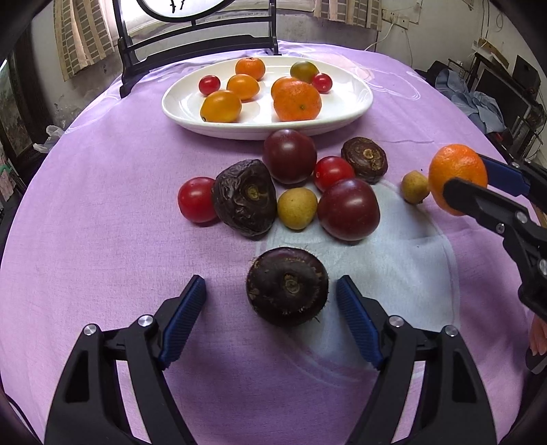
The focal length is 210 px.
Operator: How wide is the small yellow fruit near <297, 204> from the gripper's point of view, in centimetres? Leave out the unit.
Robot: 2.4
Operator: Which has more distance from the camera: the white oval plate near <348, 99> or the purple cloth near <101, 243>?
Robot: white oval plate
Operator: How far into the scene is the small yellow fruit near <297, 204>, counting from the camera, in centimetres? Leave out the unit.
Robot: 12.6
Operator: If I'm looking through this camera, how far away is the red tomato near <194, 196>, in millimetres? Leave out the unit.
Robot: 124
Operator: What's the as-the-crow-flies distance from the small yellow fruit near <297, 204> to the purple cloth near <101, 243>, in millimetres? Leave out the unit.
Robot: 156
